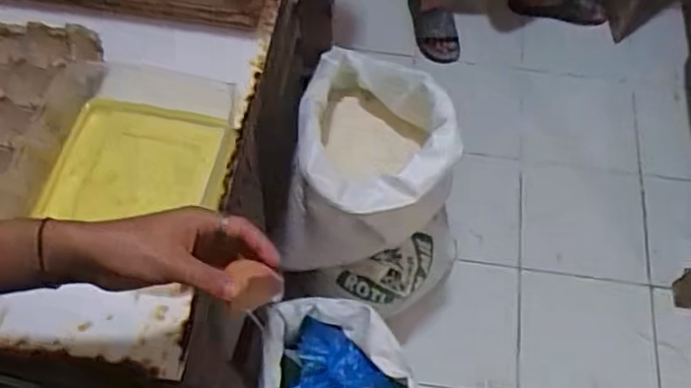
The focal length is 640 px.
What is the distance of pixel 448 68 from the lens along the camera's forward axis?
178.3 centimetres

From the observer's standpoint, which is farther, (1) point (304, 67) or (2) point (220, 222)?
(1) point (304, 67)

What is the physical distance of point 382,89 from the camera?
3.852 ft

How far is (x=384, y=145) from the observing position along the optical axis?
3.940ft

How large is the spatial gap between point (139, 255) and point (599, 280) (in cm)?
127.3

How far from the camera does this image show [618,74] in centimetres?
179.5

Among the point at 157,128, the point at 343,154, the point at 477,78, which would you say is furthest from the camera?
the point at 477,78

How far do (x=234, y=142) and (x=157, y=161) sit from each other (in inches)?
3.41

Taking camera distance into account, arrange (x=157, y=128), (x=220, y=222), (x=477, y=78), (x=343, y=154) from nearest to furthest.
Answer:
1. (x=220, y=222)
2. (x=157, y=128)
3. (x=343, y=154)
4. (x=477, y=78)

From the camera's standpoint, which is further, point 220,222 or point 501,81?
point 501,81

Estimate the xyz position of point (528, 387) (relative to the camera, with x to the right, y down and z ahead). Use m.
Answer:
(0.388, 0.411, 1.363)

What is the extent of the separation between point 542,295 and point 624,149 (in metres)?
0.49

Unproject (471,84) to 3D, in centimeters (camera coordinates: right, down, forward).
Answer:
(34.3, -30.0, 175.2)

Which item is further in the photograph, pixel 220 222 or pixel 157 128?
pixel 157 128

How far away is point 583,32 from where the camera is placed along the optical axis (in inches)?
73.40

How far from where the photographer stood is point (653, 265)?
1504mm

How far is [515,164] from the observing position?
5.453 ft

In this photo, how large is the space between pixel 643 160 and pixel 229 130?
4.245ft

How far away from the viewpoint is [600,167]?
1.65 metres

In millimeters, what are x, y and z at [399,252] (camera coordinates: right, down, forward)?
(101, 111, 1211)

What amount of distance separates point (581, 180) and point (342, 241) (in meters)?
0.80

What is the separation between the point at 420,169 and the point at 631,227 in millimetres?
839

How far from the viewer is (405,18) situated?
6.229ft
